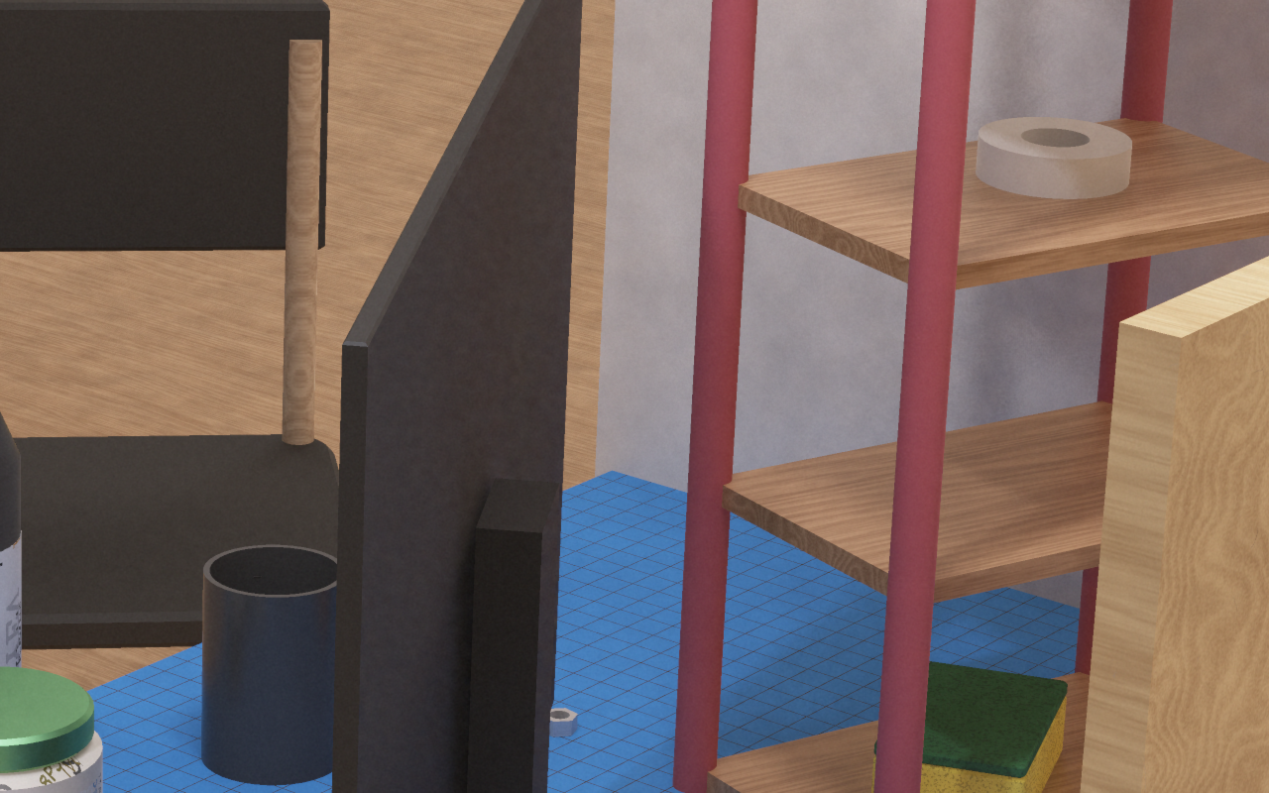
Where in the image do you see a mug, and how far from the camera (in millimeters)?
(269, 664), 2067 millimeters

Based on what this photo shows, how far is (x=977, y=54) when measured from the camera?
2.303 metres

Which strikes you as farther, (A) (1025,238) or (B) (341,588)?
(A) (1025,238)

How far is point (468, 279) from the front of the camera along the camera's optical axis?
157.1cm

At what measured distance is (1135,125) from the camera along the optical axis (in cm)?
212.8

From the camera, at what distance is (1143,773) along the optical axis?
1.269 metres

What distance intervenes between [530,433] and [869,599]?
560 millimetres

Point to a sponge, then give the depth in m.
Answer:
[989, 731], 2.065 m

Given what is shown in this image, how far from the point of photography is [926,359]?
189.3cm

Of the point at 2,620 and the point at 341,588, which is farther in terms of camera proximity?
the point at 2,620

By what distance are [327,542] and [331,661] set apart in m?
1.519

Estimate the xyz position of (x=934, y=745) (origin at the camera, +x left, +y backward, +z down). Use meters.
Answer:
(-0.140, -2.045, 0.163)

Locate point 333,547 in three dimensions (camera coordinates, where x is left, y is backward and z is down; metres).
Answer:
(0.246, -3.588, 0.124)

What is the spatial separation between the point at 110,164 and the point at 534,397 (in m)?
1.946

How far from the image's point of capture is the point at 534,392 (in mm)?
1826

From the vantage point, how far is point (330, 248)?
5908 millimetres

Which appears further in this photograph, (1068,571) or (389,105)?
(389,105)

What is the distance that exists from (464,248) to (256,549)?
23.19 inches

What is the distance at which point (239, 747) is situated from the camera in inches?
82.04
